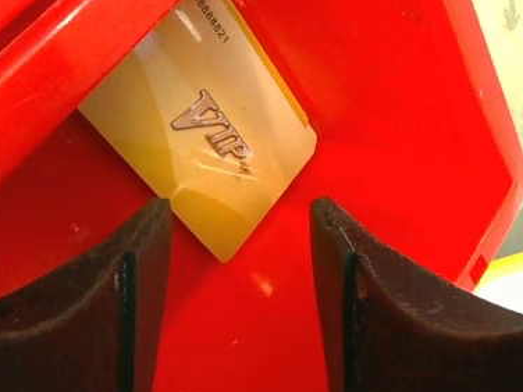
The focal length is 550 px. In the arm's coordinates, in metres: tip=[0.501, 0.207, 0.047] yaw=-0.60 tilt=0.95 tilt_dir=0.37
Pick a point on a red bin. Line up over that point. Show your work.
Red bin: pixel (390, 60)
Going straight down, the gripper lands at: (196, 193)
Gap right in the picture ≈ 0.028 m
Gap up in the picture ≈ 0.040 m
Picture right, in the arm's axes = (cos(yaw), sin(yaw)) = (cos(-0.60), sin(-0.60)) = (0.825, -0.565)
Picture up, in the arm's axes = (-sin(yaw), cos(yaw)) = (0.565, 0.825)
Move = gap right · picture right + gap up · picture up = 0.028 · (0.825, -0.565) + 0.040 · (0.565, 0.825) = (0.046, 0.017) m
New position = tip + move = (0.501, 0.207) + (0.046, 0.017) = (0.547, 0.224) m
Distance to move = √(0.046² + 0.017²) = 0.049 m
Lined up to begin with (within 0.02 m)? 0.049 ≥ 0.02, so no
